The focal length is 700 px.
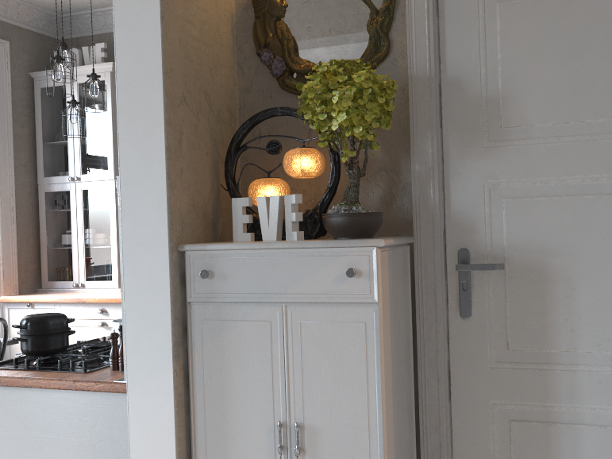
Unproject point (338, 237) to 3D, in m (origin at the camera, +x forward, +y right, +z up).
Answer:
(2.13, 0.10, -0.02)

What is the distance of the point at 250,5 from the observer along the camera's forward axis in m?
2.56

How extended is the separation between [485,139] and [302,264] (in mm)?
724

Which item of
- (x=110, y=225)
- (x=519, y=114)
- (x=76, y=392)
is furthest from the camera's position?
(x=110, y=225)

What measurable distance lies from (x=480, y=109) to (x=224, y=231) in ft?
3.15

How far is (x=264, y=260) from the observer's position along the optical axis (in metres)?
2.08

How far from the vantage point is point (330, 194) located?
2269mm

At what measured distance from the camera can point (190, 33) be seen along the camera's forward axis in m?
2.31

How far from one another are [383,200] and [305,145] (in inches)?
13.7

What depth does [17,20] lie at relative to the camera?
242 inches

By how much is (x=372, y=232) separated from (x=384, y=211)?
0.27 meters

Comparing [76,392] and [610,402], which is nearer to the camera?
[610,402]

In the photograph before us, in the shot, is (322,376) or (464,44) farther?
(464,44)

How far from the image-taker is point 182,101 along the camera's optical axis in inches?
88.6

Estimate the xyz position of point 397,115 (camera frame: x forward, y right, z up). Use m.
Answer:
(2.35, 0.31, 0.38)

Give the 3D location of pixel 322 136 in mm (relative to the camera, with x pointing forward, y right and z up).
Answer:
(2255, 54, 299)

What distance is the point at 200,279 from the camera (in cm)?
217

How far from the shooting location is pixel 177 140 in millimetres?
2215

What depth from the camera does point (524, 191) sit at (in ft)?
7.16

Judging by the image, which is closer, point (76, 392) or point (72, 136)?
point (76, 392)

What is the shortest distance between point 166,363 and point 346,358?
1.88ft

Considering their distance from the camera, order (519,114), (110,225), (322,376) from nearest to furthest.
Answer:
(322,376) → (519,114) → (110,225)

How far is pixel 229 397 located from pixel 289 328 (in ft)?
0.98
